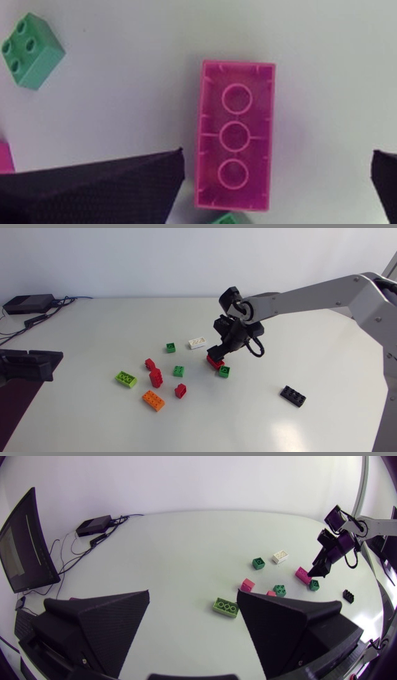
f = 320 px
Query: Need to know the nearer one: pixel (123, 182) or the long brick @ (235, 132).
Result: pixel (123, 182)
Query: I'd like to know the distance between pixel (368, 69) and the long brick @ (235, 132). (Unit: centimeters) A rough figure will do. Number only.
Result: 7
Query: Distance of pixel (393, 96) from camera < 6.1 cm? Write 1 for yes and 0 for no.
Result: 0
Query: Say how far pixel (393, 96) is from pixel (123, 182). (Unit: centimeters) A rough figure will do. Number only.
Result: 13
Query: From this vantage point, how far off is pixel (300, 100)? (Unit: centimeters) A rough figure will do. Number only.
Result: 15
Query: the depth at pixel (236, 92)? (Unit: centimeters) A rough figure will do. Number only.
Result: 13
Query: What's the range from the camera to pixel (245, 121)? (Unit: centimeters) A rough figure will do. Number only.
Result: 13
